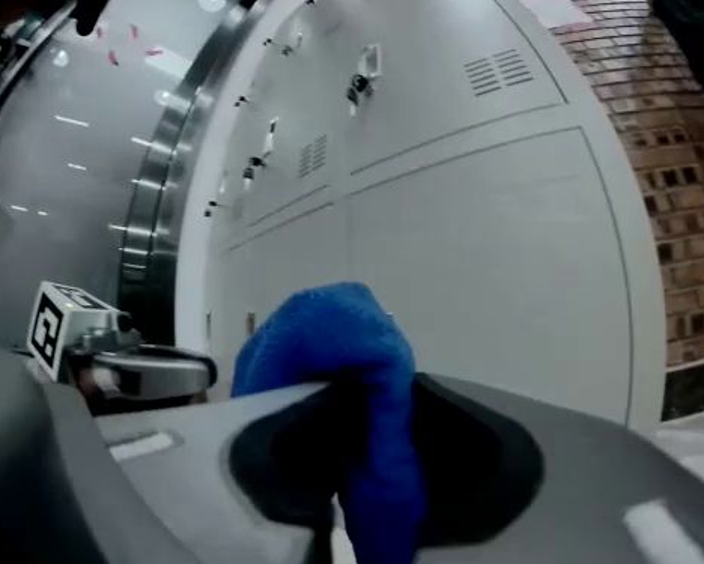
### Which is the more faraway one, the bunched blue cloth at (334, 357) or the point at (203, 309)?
the point at (203, 309)

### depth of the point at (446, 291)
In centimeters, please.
19.0 cm

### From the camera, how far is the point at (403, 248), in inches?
8.7 in

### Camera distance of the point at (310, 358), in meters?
0.090 m

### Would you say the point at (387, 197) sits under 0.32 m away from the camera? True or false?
true

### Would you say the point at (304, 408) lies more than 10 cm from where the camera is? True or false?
false

